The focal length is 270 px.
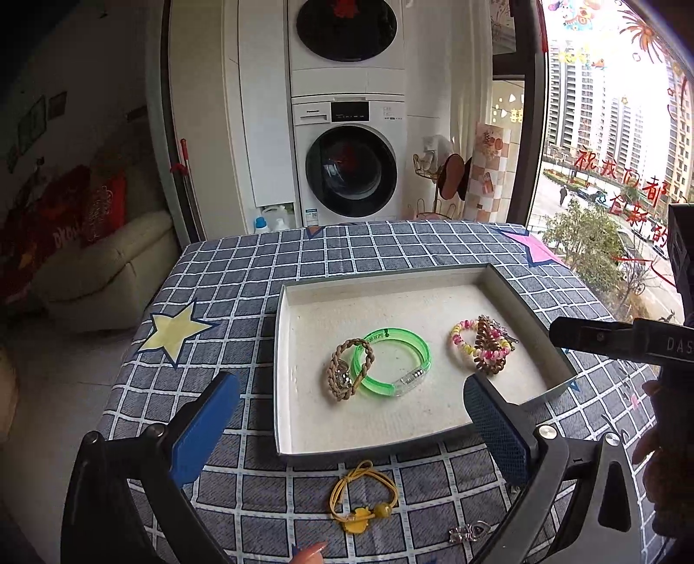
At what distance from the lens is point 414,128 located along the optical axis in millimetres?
1251

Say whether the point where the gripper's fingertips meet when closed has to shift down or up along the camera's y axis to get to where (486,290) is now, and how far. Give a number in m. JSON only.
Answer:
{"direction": "up", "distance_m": 0.044}

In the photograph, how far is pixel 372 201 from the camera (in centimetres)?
129.6

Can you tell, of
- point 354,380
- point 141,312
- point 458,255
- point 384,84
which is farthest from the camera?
point 384,84

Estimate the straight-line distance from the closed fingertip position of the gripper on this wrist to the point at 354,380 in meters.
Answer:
0.125

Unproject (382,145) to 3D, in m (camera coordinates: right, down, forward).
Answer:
(0.152, -0.710, 1.110)

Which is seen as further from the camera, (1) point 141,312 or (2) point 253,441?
(1) point 141,312

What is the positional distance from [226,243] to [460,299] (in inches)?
17.30

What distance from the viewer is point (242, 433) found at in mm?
207

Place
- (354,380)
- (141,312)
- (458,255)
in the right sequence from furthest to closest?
(141,312)
(458,255)
(354,380)

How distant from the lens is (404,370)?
0.256 meters

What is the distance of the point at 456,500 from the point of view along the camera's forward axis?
15.3 centimetres

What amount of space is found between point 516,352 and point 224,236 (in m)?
1.228

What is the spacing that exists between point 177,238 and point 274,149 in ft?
2.301

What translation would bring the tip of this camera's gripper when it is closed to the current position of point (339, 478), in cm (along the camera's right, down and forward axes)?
(-0.8, 10.9, 4.7)

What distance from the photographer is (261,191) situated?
137.4 centimetres

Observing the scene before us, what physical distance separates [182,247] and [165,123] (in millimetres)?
644

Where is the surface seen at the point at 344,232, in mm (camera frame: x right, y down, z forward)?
(-10, -121, 498)

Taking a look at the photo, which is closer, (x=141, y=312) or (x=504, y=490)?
(x=504, y=490)

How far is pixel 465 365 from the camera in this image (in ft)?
0.837

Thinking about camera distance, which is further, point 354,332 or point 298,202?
point 298,202

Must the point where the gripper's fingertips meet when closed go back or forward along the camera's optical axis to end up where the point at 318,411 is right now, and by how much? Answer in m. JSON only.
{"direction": "forward", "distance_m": 0.095}

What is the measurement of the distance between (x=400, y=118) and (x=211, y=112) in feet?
3.078

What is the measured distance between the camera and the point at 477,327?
0.290m

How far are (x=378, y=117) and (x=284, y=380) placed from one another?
1.382m

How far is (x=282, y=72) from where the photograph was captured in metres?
0.958

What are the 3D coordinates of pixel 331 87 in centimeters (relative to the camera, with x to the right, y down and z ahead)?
(-9.3, -104.3, 103.7)
